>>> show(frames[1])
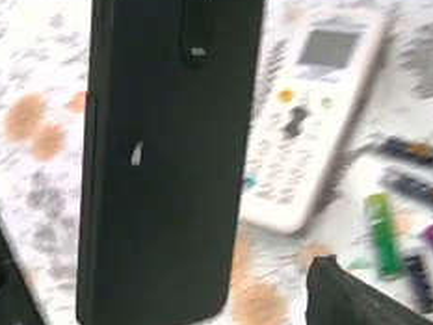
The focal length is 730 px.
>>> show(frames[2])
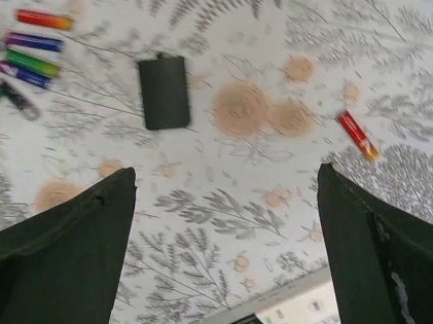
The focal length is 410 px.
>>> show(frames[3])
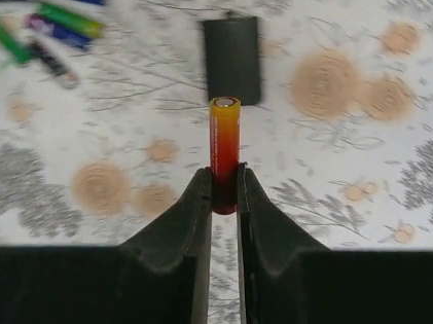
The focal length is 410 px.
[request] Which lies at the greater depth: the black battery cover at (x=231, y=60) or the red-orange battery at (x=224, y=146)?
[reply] The black battery cover lies farther out.
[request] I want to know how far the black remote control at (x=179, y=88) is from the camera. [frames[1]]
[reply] Its depth is about 14.8 cm.
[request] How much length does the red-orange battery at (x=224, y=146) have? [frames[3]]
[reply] I'd put the red-orange battery at (x=224, y=146) at 4.2 cm.
